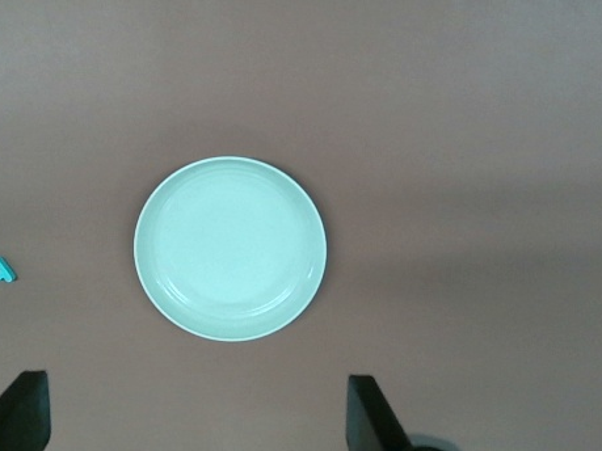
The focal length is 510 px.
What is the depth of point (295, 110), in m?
0.51
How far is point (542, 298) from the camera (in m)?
0.54
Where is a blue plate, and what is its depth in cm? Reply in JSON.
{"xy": [228, 235], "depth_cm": 53.9}
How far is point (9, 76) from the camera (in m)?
0.52
